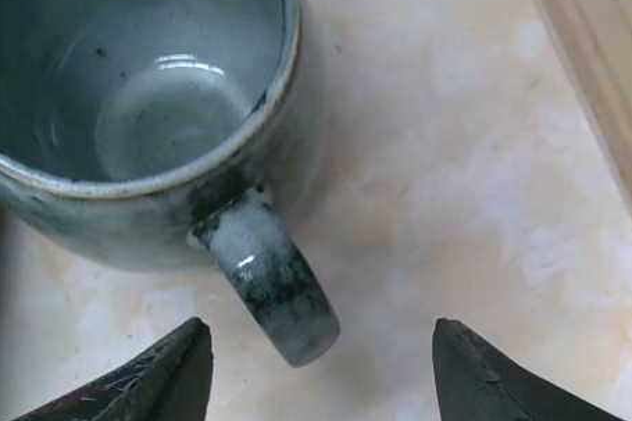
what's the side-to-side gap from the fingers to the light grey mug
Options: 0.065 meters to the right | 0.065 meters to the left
0.065 meters to the left

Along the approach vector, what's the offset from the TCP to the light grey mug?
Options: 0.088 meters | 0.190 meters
0.088 meters

